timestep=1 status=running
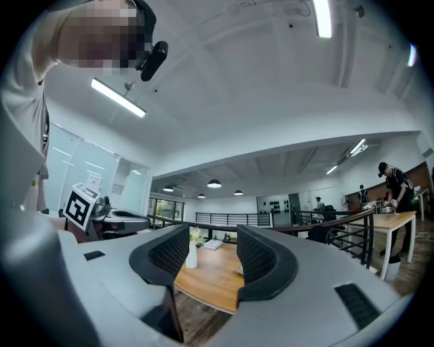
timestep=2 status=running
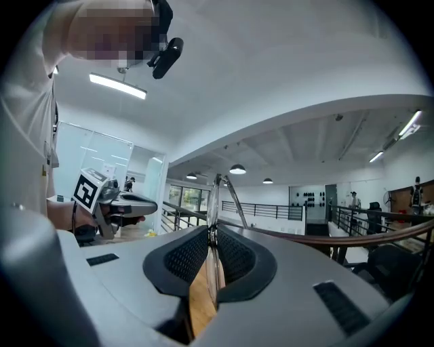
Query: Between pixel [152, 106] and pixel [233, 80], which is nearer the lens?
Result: pixel [233, 80]
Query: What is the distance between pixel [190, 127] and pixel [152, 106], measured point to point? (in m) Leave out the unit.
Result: 1.46
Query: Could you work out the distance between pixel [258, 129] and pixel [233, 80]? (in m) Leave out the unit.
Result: 1.42
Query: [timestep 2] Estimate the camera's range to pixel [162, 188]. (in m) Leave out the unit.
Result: 2.68
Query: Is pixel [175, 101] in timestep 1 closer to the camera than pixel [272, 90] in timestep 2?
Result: No.
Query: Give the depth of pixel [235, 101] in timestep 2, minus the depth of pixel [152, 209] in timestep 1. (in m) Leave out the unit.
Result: -4.43
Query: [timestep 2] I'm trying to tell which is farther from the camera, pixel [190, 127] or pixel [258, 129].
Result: pixel [190, 127]
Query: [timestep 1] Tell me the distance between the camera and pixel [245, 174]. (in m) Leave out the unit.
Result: 6.43
